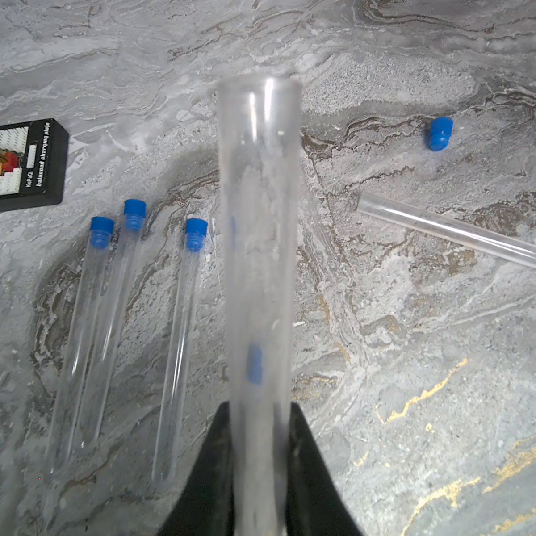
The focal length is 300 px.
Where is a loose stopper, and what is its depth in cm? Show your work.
Location: (440, 132)
Edge pixels: (439, 150), (442, 117)
Size in pixels = sqrt((442 - 439)^2 + (150 - 117)^2) = 33 px
Actual size: about 2.7 cm
Depth = focal length * actual size / size in pixels = 300 * 2.7 / 33 = 24.5 cm
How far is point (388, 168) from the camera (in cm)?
23.9
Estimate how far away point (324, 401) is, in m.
0.192
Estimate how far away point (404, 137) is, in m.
0.247
